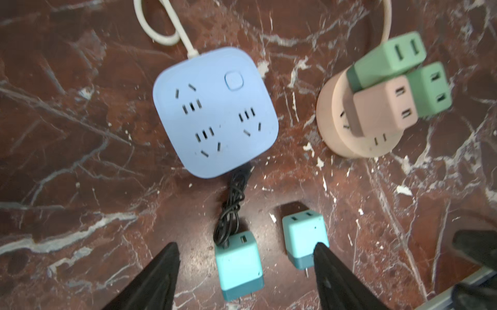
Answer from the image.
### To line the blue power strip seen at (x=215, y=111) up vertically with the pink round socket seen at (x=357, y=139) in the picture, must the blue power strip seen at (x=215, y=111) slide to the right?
yes

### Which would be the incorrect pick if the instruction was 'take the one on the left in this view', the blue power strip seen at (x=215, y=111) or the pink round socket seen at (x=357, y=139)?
the pink round socket

